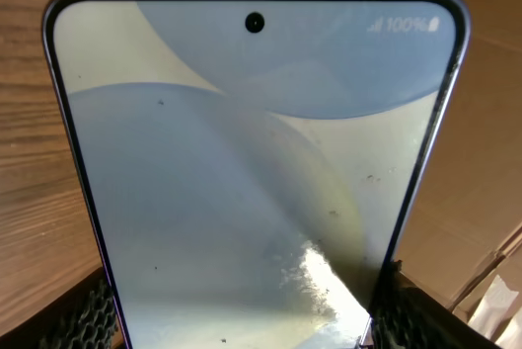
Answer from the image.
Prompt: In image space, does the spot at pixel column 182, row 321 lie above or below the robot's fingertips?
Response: Below

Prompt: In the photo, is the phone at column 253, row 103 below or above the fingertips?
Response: Above

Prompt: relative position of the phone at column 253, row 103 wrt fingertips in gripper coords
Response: Right by 0.5 centimeters, up by 5.7 centimeters, back by 1.0 centimeters

